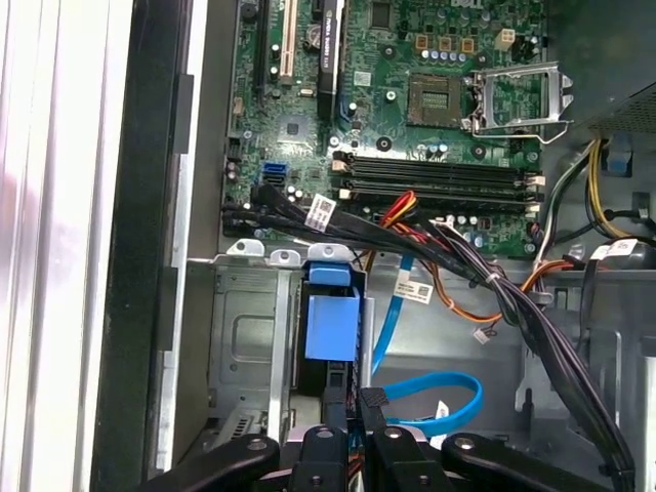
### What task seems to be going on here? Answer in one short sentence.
A desktop computer is being taken apart or serviced.

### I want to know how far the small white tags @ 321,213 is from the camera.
Its depth is about 9 in.

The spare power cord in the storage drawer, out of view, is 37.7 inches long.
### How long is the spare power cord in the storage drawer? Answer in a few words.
37.7 inches

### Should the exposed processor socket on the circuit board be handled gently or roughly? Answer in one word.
Gently

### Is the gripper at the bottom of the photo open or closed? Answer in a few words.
It looks nearly closed.

